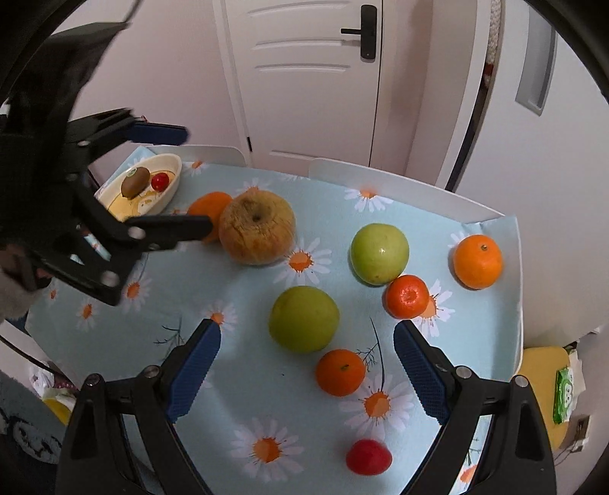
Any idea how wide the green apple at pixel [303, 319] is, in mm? roughly 49mm
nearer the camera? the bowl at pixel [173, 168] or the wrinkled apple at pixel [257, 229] the wrinkled apple
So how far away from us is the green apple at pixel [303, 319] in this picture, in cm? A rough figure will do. roughly 15cm
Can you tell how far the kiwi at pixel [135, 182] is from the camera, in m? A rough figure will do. roughly 0.30m
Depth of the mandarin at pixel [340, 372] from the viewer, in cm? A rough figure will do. roughly 15cm
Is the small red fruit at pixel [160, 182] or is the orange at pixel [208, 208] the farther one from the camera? the small red fruit
